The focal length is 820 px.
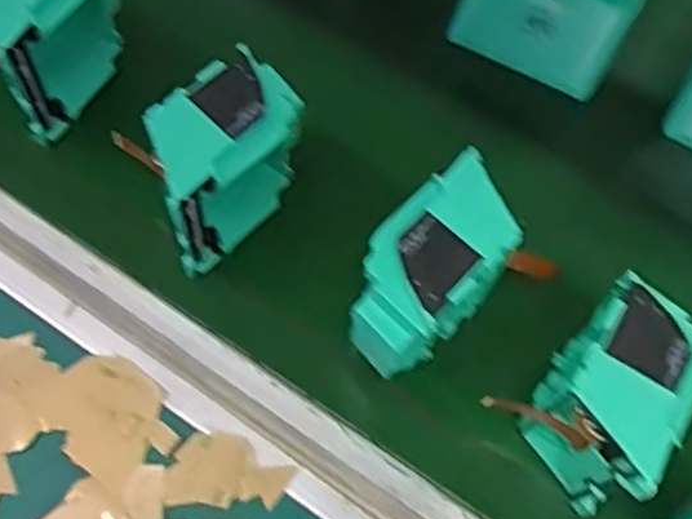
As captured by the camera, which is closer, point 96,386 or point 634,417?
point 634,417

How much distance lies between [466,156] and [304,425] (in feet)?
0.432

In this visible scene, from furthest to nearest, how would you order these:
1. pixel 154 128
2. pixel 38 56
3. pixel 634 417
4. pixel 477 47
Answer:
pixel 477 47 → pixel 38 56 → pixel 154 128 → pixel 634 417

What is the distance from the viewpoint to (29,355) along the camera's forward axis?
350 mm

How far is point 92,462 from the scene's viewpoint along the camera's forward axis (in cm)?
33.5

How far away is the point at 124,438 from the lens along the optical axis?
338mm

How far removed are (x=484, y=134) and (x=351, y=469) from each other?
0.198m

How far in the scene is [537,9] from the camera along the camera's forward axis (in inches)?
15.68

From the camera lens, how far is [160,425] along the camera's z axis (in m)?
0.342

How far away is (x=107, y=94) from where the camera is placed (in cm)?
39.7

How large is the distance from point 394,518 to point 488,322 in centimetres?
13.6

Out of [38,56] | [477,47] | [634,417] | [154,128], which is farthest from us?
[477,47]

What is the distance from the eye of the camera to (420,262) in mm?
306

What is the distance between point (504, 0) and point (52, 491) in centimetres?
30.4

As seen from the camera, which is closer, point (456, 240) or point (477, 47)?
point (456, 240)

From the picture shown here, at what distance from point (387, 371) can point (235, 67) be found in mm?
141

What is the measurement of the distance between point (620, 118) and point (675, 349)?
16.9 centimetres

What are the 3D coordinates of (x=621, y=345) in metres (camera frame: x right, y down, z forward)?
(0.099, 0.031, 0.298)

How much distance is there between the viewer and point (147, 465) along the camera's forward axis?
335mm

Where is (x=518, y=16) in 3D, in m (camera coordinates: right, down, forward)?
(0.083, -0.118, 0.400)

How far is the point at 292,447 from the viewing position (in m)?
0.346

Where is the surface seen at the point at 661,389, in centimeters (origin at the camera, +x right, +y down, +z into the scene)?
(11.2, 4.6, 29.4)
